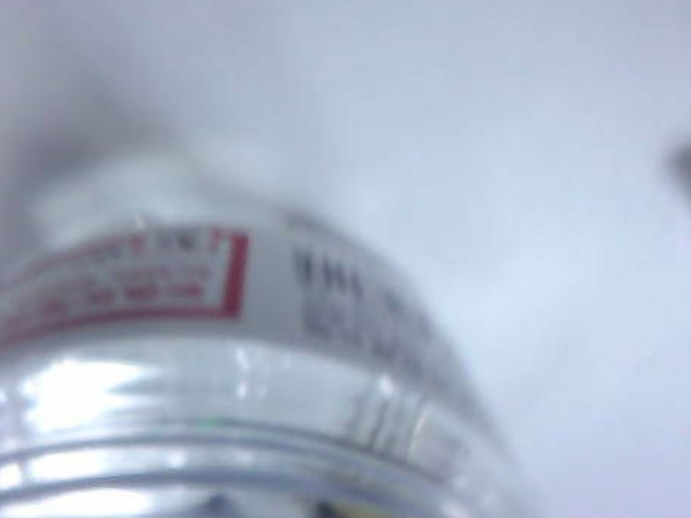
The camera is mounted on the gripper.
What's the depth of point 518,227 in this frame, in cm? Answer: 11.8 cm
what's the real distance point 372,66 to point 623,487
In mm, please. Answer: 103 mm
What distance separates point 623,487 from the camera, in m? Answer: 0.145 m
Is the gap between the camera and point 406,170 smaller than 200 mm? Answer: yes
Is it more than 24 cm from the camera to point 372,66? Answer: no
